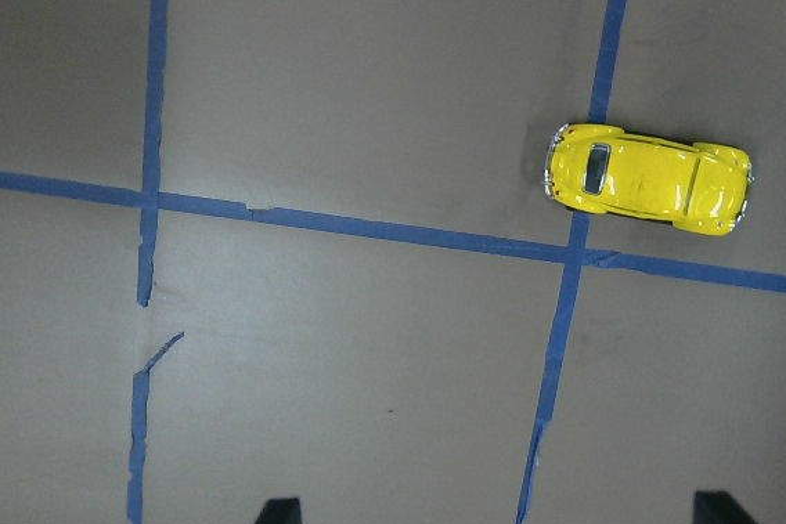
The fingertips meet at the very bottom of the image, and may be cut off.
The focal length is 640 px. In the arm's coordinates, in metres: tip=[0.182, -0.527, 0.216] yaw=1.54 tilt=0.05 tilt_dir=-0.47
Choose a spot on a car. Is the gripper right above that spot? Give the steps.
Car: at (604, 169)
Going straight down, the gripper lands at: (475, 322)
Gap right in the picture ≈ 0.067 m
Gap up in the picture ≈ 0.088 m
Picture right, in the arm's axes = (cos(yaw), sin(yaw)) = (cos(1.54), sin(1.54)) = (0.031, 1.000)
Picture up, in the arm's axes = (-sin(yaw), cos(yaw)) = (-1.000, 0.031)
Move = gap right × picture right + gap up × picture up = 0.067 × (0.031, 1.000) + 0.088 × (-1.000, 0.031) = (-0.086, 0.070) m
Goal = tip + move = (0.182, -0.527) + (-0.086, 0.070) = (0.096, -0.457) m
Length of the move = √((-0.086)² + 0.070²) = 0.111 m
Lined up (within 0.02 m)? 0.111 ≥ 0.02, so no
